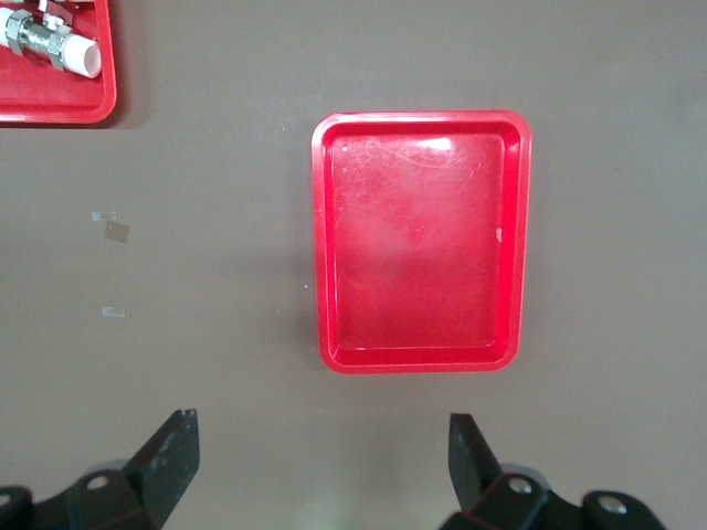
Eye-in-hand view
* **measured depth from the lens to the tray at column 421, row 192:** 22 in
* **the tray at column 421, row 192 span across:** 10 in
